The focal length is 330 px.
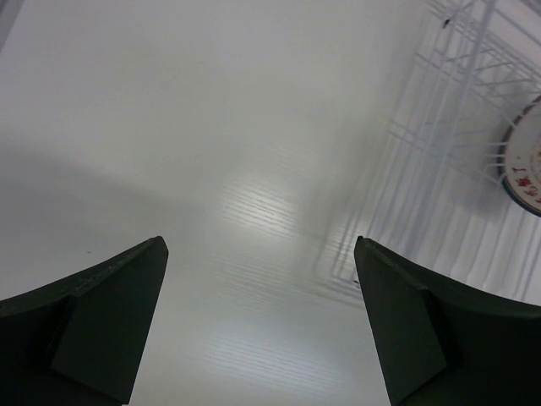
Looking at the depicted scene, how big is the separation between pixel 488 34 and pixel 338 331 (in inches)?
17.75

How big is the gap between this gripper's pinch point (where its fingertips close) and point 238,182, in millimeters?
214

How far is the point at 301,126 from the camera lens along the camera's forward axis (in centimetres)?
37.5

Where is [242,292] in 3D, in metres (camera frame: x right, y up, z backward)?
(-0.034, -0.097, -0.361)

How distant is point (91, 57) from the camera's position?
0.313 meters

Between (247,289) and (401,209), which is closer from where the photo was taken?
(247,289)

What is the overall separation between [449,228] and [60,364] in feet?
1.529

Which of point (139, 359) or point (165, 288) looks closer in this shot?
point (139, 359)

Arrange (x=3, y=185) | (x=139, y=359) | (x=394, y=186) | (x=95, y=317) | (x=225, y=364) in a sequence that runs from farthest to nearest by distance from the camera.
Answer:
1. (x=394, y=186)
2. (x=225, y=364)
3. (x=3, y=185)
4. (x=139, y=359)
5. (x=95, y=317)

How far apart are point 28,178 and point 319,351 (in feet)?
1.161

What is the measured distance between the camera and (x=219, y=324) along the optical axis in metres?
0.355

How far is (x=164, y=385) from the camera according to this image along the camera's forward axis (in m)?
0.340

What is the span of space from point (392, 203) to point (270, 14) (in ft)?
0.864

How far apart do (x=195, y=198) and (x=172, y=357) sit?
0.167 metres

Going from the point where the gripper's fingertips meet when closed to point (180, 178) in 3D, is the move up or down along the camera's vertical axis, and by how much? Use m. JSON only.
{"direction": "up", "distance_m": 0.044}

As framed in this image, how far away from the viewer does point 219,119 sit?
0.349 meters

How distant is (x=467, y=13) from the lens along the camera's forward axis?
44.4 cm

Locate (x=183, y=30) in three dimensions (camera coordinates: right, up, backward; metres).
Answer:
(-0.093, 0.177, -0.336)

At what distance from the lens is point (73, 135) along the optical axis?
310mm

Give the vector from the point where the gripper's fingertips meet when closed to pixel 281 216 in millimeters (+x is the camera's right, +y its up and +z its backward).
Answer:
(16, 4, -223)

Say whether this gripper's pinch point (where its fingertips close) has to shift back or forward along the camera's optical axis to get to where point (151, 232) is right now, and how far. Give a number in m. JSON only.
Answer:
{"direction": "forward", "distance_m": 0.183}

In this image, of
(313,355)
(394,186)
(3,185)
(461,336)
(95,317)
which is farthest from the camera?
(394,186)

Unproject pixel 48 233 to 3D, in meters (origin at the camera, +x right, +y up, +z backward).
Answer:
(-0.210, -0.028, -0.306)

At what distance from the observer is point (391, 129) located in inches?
16.25

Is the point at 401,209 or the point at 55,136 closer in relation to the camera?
the point at 55,136

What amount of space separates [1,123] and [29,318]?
1.028 ft

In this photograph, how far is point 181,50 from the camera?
13.24 inches
